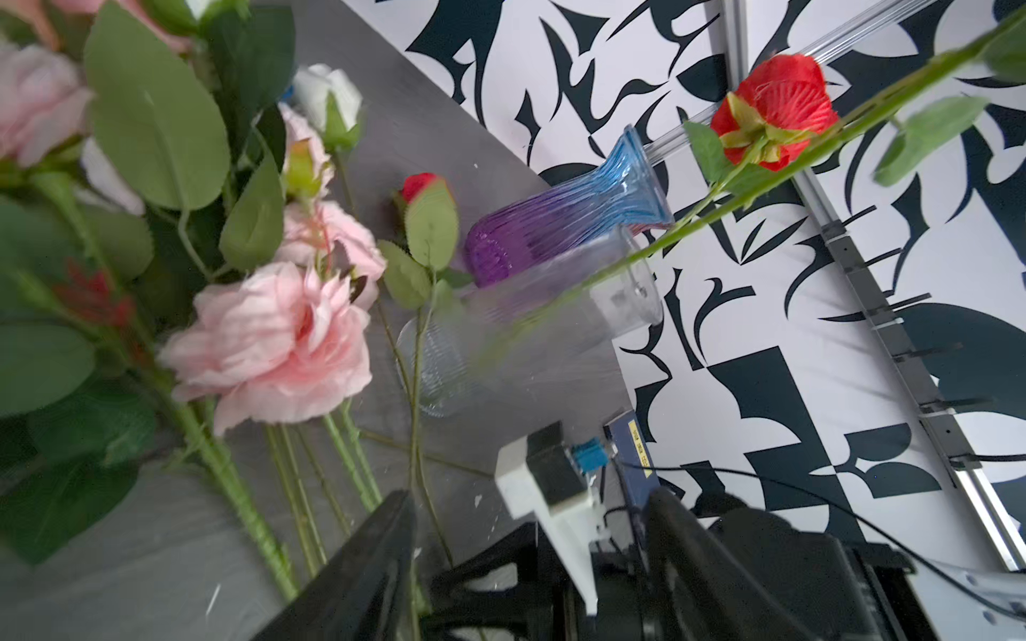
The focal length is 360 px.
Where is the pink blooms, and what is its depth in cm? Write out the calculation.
Location: (277, 344)
Edge pixels: (243, 281), (296, 422)
Apparent size = sqrt((296 - 243)^2 + (422 - 281)^2) = 151 px
True size ≈ 5.8 cm
Depth = focal length * true size / apparent size = 360 * 5.8 / 151 = 13.8 cm
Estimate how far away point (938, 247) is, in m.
0.597
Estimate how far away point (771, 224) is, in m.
0.726
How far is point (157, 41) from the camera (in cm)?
13.6
